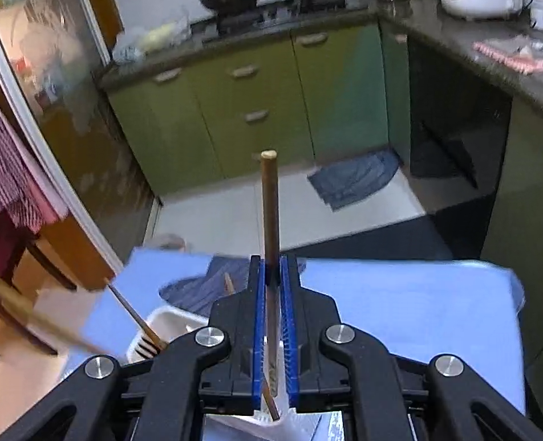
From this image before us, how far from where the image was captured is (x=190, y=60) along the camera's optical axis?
53.32 inches

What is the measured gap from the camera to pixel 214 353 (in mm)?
79

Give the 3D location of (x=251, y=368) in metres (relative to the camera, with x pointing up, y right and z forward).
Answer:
(-0.035, -0.005, 0.078)

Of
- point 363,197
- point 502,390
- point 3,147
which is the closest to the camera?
point 502,390

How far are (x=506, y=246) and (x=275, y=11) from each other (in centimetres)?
141.0

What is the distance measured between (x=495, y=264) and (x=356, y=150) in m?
1.034

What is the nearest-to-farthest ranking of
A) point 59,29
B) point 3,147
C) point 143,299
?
point 143,299
point 3,147
point 59,29

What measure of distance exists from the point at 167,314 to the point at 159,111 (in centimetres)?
140.9

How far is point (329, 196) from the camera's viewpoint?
1.689 m

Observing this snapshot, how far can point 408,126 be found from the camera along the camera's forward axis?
139.9cm

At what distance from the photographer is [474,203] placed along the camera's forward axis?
0.982m

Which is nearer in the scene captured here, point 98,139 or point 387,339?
point 387,339

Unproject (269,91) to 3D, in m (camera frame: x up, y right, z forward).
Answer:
(0.574, -0.008, 1.496)

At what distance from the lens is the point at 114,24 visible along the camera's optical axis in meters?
1.568

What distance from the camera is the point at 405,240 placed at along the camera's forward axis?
1.372 m

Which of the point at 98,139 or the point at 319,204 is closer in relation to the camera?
the point at 98,139

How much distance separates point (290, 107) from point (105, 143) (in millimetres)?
862

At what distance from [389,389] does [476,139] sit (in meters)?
1.009

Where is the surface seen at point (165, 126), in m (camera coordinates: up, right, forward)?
(0.438, -0.503, 1.562)

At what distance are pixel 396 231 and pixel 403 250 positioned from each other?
11.8cm

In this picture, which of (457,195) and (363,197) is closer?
(457,195)

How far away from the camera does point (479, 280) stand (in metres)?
0.405

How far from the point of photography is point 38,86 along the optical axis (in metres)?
0.966
